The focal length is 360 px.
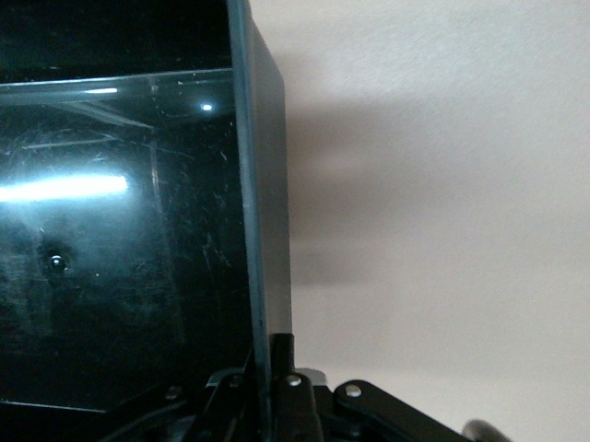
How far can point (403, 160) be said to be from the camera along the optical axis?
0.231m

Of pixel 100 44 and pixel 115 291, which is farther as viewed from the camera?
pixel 115 291

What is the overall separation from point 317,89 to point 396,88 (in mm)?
49

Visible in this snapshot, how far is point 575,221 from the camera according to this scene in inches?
8.91

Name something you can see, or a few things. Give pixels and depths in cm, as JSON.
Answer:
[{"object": "wall", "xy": [263, 203], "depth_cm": 11.5}]

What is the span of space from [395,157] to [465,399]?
0.203 meters

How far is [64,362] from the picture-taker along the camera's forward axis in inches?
9.60

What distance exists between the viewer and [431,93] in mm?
215

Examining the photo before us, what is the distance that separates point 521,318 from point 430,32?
20.3 centimetres

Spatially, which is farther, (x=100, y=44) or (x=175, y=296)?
(x=175, y=296)

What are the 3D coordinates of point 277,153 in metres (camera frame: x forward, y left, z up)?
(0.147, 0.008, 0.028)

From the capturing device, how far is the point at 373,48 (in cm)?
21.2

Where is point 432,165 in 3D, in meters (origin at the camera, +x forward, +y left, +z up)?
(0.229, -0.087, 0.037)

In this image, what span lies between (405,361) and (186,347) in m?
0.167

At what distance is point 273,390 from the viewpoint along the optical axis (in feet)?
0.387

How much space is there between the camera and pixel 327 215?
0.251 m

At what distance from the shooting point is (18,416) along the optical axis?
242mm

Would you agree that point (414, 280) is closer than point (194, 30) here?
No
